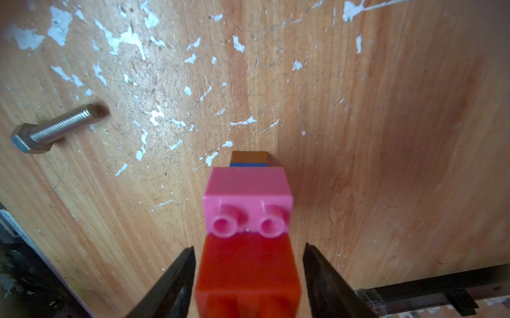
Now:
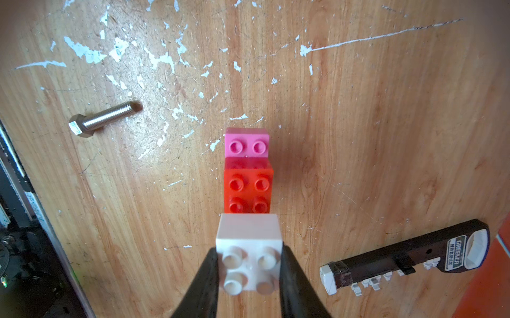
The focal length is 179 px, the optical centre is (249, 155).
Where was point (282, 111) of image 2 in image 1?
[308, 112]
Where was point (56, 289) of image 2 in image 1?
[54, 302]
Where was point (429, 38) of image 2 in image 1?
out of view
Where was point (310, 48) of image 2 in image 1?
[361, 5]
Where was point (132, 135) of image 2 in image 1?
[102, 147]
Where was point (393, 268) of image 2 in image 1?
[443, 303]
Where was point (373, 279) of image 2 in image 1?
[413, 312]
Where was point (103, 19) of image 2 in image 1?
out of view
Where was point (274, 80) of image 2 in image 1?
[297, 64]
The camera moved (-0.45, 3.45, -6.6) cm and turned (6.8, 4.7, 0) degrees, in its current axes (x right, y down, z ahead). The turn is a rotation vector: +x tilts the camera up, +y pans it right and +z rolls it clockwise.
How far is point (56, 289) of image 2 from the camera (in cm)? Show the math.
Same point in image 1: (54, 302)
Lens distortion: small, but non-square pixels can throw off triangulation
Estimated depth ≈ 28.2 cm
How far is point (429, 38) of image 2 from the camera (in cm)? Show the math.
Same point in image 1: out of view, so can't triangulate
Estimated depth ≈ 20.2 cm
